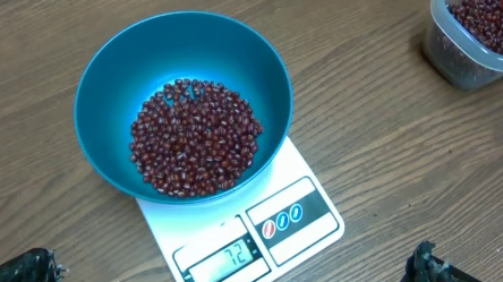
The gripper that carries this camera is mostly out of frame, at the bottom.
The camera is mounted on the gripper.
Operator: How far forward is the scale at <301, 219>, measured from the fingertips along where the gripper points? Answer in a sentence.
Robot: The fingertips would draw level with the scale at <301, 219> after a forward move of 7.6 in.
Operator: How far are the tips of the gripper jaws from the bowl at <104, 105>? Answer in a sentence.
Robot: The distance separating the bowl at <104, 105> from the fingertips is 9.9 in.
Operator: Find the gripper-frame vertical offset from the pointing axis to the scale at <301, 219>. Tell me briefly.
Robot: It's 5.3 in down.
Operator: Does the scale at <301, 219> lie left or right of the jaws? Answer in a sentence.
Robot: In this image, the scale at <301, 219> sits on the gripper's right.
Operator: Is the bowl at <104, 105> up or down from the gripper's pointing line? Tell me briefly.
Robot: It's down in the gripper's frame.
